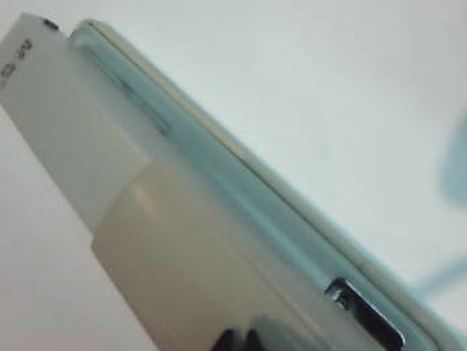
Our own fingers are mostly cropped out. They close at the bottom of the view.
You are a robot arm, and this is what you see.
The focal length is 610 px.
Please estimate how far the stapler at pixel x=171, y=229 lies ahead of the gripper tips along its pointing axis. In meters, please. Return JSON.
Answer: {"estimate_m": 0.030}
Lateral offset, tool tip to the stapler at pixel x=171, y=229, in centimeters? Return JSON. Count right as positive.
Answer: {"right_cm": -1.7}
